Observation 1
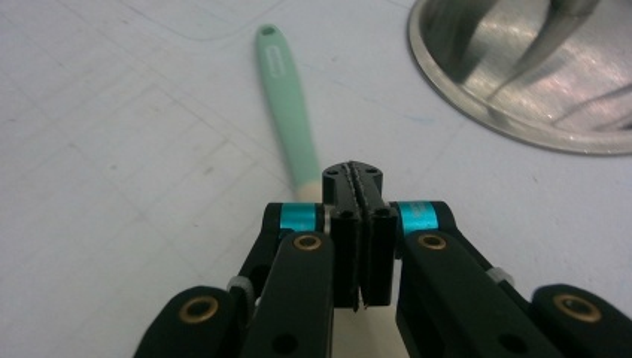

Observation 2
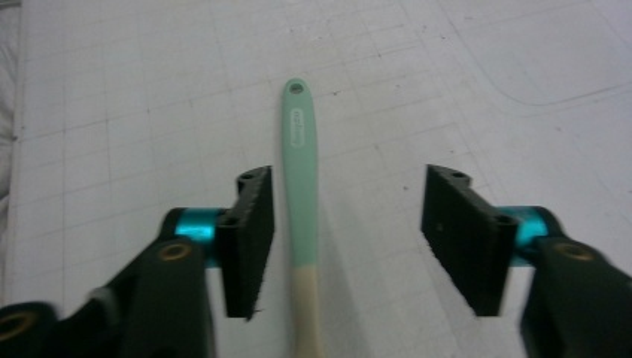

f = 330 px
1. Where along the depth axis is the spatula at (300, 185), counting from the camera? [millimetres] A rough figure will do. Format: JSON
{"result_mm": 161}
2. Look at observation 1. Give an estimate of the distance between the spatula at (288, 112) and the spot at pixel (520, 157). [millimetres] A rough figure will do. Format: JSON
{"result_mm": 99}
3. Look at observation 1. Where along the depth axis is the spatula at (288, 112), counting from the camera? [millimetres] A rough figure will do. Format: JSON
{"result_mm": 147}
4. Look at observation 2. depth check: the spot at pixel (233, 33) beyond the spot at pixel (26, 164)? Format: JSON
{"result": true}
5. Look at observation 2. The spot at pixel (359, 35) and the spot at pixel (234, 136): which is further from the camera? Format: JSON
{"result": "spot at pixel (359, 35)"}
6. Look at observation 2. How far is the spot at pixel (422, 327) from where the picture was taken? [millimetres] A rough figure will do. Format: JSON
{"result_mm": 140}
